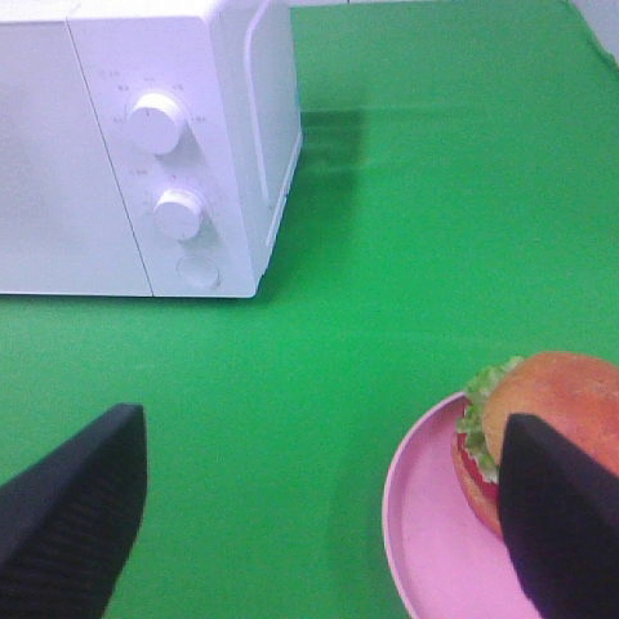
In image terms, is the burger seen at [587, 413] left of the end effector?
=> No.
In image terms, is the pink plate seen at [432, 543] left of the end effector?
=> No.
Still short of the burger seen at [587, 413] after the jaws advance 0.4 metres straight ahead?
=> No.
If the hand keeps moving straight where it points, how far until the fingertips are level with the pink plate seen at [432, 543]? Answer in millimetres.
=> 198 millimetres.
